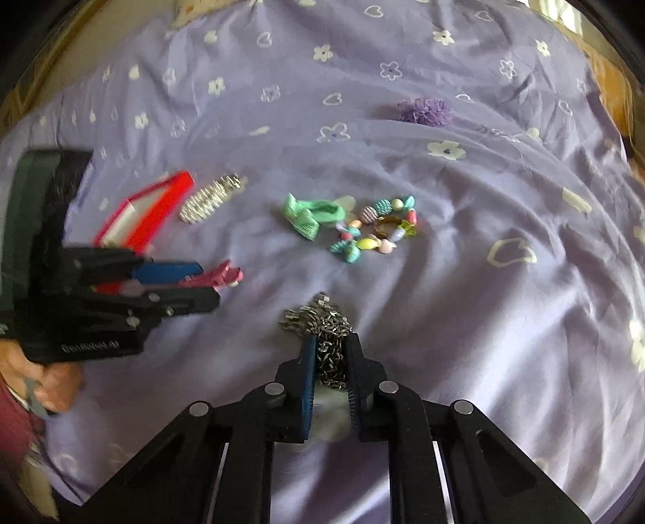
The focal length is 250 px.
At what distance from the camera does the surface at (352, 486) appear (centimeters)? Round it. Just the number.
7
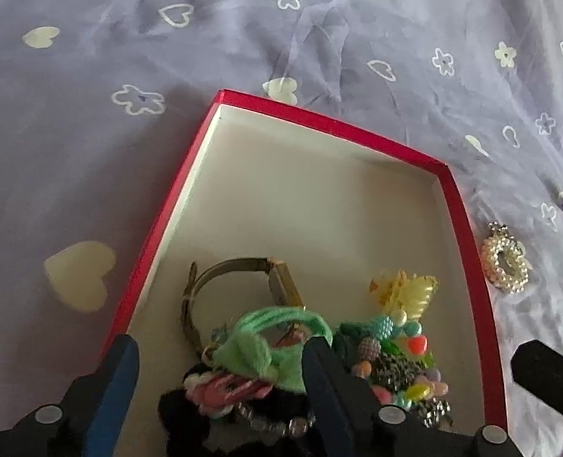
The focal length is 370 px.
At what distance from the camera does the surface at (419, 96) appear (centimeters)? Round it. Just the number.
40
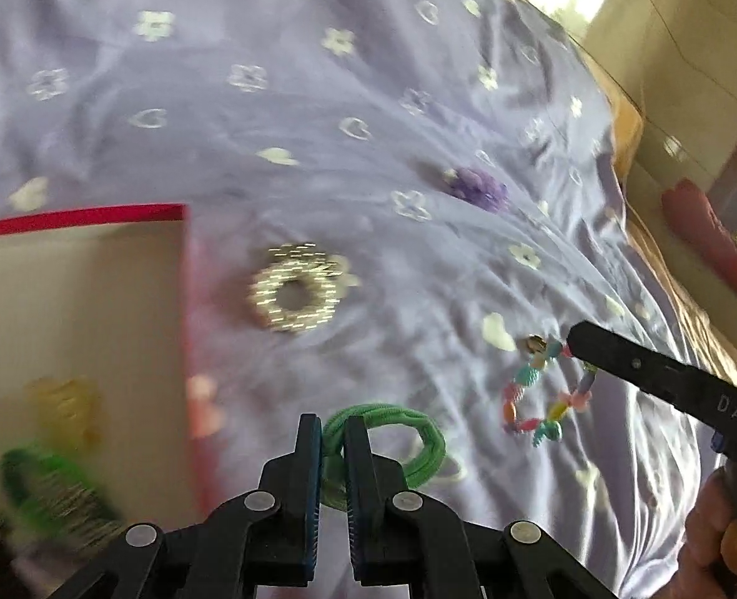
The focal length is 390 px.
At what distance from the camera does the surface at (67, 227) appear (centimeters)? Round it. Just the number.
22
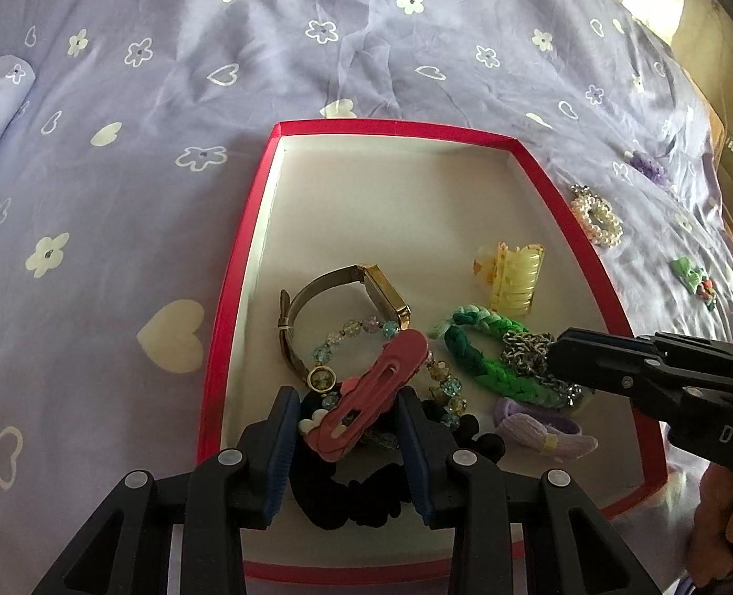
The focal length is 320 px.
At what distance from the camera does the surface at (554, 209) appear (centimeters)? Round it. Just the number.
20
